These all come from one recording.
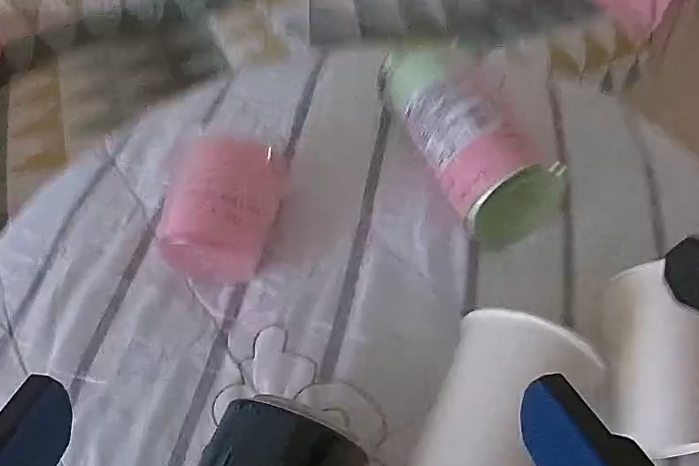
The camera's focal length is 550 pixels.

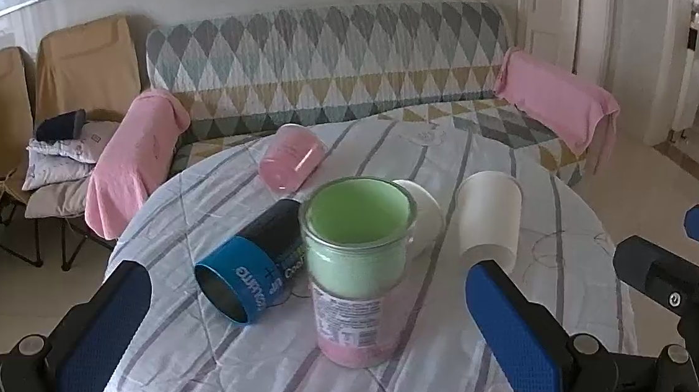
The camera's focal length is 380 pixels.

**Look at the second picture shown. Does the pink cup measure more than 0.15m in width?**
no

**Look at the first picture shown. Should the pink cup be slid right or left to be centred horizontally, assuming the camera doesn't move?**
right

